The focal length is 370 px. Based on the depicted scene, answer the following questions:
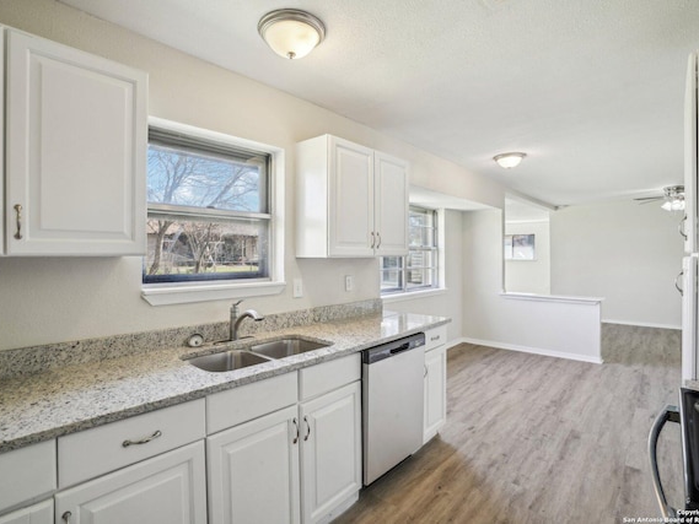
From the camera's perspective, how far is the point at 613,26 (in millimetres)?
1793

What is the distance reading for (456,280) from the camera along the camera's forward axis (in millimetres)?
5663

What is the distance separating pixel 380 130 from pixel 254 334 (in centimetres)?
205

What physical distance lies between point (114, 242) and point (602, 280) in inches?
343

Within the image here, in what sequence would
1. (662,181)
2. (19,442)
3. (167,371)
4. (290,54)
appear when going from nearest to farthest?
1. (19,442)
2. (167,371)
3. (290,54)
4. (662,181)

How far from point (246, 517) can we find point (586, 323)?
4801 millimetres

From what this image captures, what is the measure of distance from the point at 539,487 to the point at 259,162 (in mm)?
2672

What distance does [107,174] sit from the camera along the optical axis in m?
1.44

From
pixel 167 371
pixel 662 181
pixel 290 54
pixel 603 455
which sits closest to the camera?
pixel 167 371

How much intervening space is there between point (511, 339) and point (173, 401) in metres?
5.12

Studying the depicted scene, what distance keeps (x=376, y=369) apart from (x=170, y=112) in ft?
5.82

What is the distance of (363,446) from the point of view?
81.3 inches

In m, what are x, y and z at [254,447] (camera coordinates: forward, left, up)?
(1.52, 0.40, -0.77)

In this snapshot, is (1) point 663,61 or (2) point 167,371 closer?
(2) point 167,371

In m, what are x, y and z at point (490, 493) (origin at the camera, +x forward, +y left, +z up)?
(2.18, -0.82, -1.35)

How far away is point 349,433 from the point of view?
6.47 ft

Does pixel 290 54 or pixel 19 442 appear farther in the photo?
pixel 290 54

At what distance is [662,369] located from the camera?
458cm

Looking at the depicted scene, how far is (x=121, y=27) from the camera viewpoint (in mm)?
1713

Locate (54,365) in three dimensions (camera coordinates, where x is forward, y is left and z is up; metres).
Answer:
(1.51, 1.25, -0.44)

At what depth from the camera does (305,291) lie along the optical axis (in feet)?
8.47

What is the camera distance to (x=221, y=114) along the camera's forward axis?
2.10m

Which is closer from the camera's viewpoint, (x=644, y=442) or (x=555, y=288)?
(x=644, y=442)
